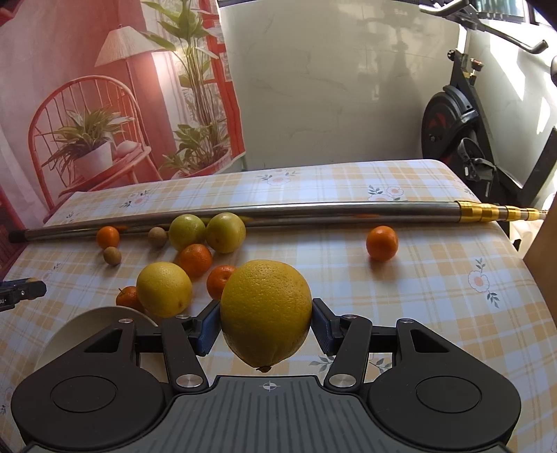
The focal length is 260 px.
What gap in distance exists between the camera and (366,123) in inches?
48.02

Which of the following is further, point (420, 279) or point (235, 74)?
point (235, 74)

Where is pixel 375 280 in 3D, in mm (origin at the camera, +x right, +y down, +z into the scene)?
(111, 38, 247)

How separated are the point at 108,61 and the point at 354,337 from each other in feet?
3.10

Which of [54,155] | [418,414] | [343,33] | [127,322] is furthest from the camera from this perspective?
[343,33]

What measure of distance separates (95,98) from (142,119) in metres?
0.20

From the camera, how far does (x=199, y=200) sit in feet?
1.35

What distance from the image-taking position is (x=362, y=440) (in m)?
0.04

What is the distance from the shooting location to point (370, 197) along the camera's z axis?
0.35 metres

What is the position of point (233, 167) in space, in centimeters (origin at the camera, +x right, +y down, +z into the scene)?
(-16.0, -37.2, 122.7)

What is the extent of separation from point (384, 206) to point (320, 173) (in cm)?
16.2

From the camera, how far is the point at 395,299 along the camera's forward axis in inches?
8.88

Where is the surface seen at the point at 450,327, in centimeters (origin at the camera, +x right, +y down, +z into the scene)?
(17.2, 7.8, 18.9)

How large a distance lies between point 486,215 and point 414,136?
1230mm

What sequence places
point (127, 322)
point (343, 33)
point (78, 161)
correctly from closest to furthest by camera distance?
point (127, 322) → point (78, 161) → point (343, 33)

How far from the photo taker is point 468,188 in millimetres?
351

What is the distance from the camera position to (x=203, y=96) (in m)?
0.93

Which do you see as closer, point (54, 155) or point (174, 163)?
point (54, 155)

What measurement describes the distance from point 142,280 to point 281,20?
1299mm

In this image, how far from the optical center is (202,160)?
1.05 m

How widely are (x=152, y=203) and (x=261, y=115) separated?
1016mm

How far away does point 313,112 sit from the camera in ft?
3.98

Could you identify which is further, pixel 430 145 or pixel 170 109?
pixel 430 145
